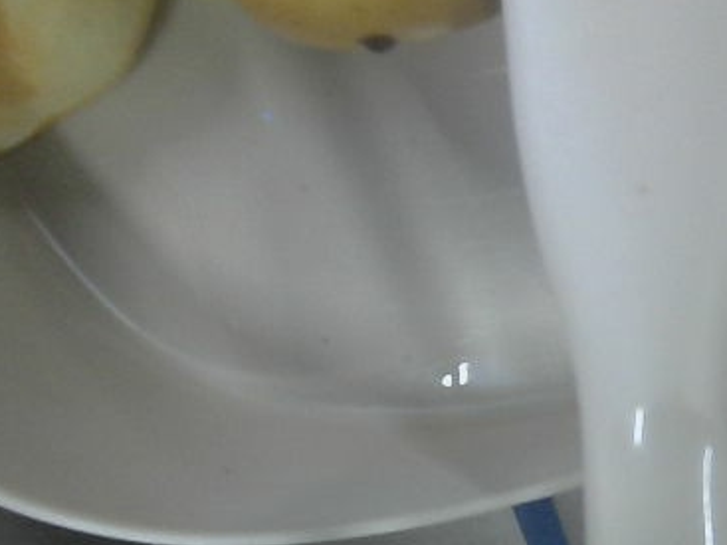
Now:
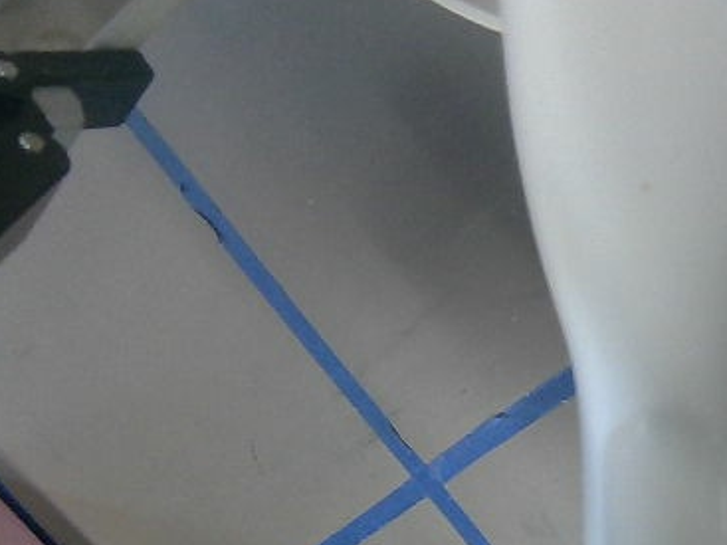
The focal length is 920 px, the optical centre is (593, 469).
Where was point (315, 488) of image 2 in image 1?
out of view
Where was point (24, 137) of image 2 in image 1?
out of view
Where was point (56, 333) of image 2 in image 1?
out of view
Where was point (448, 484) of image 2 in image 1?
out of view
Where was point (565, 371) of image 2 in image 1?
out of view
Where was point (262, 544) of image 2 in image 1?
out of view
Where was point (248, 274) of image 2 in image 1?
out of view
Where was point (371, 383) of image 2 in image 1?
out of view
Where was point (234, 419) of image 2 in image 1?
out of view
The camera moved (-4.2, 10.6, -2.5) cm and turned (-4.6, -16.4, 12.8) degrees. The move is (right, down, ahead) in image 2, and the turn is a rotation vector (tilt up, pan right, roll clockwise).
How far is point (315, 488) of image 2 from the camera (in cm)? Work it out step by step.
Same point in image 1: out of view, so can't triangulate
Estimated depth ≈ 39.6 cm
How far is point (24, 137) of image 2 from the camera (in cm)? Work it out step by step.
Same point in image 1: out of view, so can't triangulate
Estimated depth ≈ 19.0 cm
